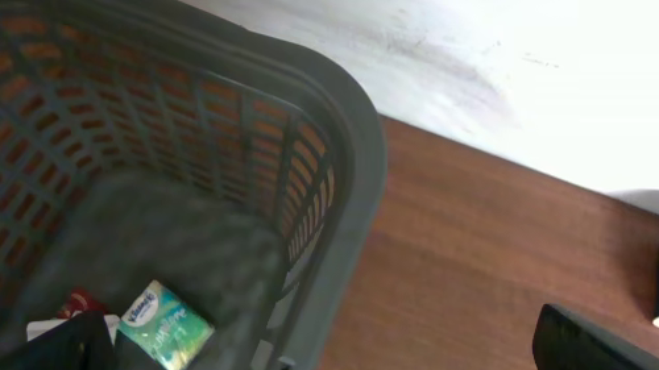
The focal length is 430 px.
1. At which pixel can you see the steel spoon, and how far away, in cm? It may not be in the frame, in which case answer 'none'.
none
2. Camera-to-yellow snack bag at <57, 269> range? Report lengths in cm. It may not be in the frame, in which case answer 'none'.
none
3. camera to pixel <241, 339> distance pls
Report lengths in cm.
41.5 cm
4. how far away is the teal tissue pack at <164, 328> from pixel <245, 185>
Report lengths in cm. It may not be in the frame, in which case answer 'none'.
14.8 cm
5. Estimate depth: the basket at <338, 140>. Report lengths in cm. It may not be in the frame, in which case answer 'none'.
23.8 cm
